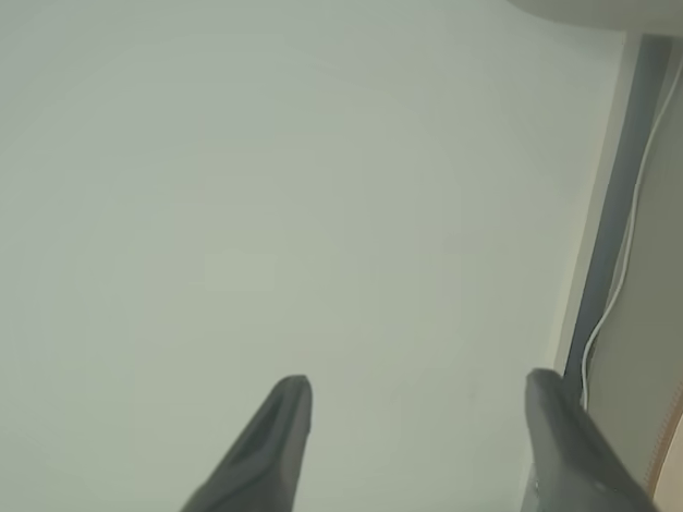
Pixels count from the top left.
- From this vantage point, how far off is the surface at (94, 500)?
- 85.0 cm
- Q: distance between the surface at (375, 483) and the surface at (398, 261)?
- 41.7 cm
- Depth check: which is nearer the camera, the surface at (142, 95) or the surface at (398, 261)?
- the surface at (142, 95)
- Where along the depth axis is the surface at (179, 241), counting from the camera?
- 72.2 cm
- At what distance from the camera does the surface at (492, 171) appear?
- 73.5 cm
